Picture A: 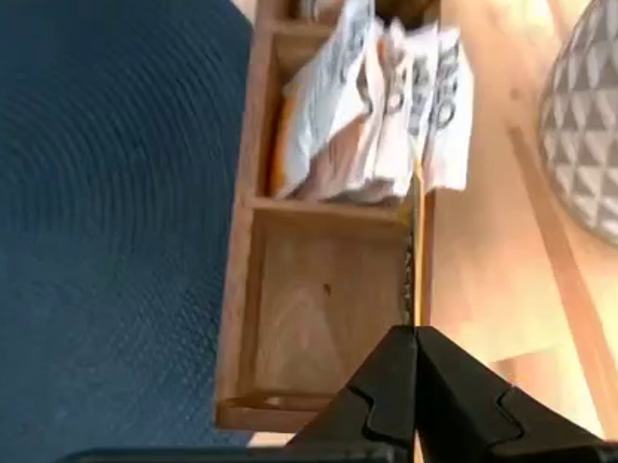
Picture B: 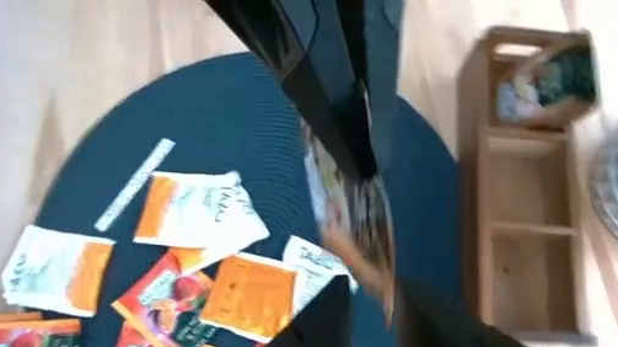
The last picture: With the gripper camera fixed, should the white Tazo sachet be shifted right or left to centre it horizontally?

right

